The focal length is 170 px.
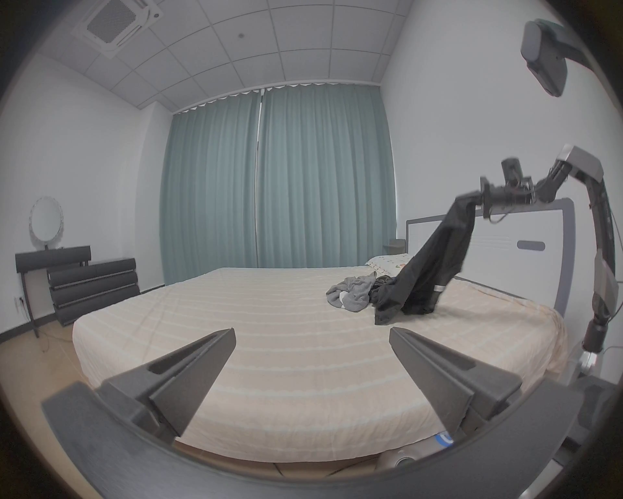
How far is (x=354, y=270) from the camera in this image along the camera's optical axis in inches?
57.03

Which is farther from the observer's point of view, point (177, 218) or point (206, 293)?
point (177, 218)

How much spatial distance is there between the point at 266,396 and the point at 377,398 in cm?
22.3

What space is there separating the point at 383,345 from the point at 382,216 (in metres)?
1.771

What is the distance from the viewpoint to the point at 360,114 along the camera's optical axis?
5.923 feet

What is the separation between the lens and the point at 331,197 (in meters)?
1.914

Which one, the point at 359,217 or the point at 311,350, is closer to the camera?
the point at 311,350

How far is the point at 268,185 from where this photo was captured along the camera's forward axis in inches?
75.94

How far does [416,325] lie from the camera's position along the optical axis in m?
0.492

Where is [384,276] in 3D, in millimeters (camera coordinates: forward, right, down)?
(810, 379, 143)

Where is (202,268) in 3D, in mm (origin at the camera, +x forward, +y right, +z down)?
(2050, -1465, 263)

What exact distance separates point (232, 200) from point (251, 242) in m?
0.595

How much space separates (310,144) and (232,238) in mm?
1521

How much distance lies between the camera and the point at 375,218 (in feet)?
6.330

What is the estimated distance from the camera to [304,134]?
1859mm

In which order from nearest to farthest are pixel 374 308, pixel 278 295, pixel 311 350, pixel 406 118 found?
pixel 311 350 < pixel 374 308 < pixel 278 295 < pixel 406 118

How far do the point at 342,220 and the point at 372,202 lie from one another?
1.435 feet

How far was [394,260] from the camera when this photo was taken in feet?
4.205

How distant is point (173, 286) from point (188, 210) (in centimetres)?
152.4

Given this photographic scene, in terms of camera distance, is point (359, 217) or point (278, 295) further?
point (359, 217)

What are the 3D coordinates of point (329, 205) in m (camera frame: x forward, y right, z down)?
(1.922, 0.227, -0.510)

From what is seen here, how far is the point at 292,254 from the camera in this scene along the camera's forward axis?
6.515 feet

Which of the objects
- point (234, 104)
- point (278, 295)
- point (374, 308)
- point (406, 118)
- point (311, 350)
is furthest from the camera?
point (234, 104)
